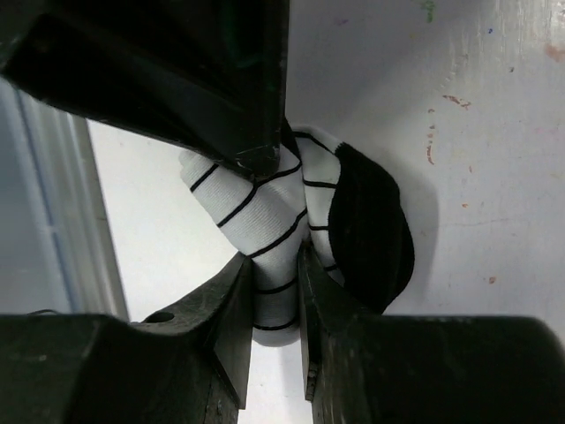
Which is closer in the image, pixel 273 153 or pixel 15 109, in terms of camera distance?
pixel 273 153

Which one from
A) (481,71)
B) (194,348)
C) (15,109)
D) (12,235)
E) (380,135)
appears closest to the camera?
(194,348)

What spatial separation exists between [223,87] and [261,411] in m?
0.190

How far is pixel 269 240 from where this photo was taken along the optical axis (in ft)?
0.393

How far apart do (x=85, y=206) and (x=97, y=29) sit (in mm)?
225

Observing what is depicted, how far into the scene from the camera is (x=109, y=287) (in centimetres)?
26.5

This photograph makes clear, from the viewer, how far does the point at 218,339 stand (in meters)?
0.079

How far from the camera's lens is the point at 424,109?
11.9 centimetres

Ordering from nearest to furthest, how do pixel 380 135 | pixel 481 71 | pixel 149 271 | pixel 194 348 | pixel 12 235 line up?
pixel 194 348 < pixel 481 71 < pixel 380 135 < pixel 149 271 < pixel 12 235

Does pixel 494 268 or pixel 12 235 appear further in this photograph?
pixel 12 235

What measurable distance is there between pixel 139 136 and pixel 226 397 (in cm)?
16.5

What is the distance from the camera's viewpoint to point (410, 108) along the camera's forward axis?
0.400 feet

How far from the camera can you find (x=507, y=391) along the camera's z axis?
30mm

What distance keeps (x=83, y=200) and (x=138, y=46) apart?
22.3 centimetres

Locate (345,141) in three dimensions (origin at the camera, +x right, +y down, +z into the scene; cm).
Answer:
(2.2, -2.7, 13.7)

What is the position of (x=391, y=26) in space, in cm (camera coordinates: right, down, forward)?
(3.5, -6.3, 11.9)

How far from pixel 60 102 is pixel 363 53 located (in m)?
0.098

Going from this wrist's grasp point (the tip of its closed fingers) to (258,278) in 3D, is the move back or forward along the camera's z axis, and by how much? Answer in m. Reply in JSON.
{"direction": "back", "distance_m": 0.025}

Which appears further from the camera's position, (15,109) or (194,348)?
(15,109)

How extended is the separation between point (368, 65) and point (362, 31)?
0.040ft

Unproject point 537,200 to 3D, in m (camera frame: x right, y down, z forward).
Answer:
(0.078, -0.003, 0.108)

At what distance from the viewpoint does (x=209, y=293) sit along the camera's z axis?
9.3 cm

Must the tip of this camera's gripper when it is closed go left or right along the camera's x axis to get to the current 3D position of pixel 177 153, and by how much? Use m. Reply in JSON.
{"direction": "left", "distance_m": 0.057}

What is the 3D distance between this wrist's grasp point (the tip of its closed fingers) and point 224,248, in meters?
0.049

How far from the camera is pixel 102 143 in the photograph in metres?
0.226

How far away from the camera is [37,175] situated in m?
0.275

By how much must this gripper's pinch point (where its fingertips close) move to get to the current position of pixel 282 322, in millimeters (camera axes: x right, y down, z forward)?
(3, 23, -22)
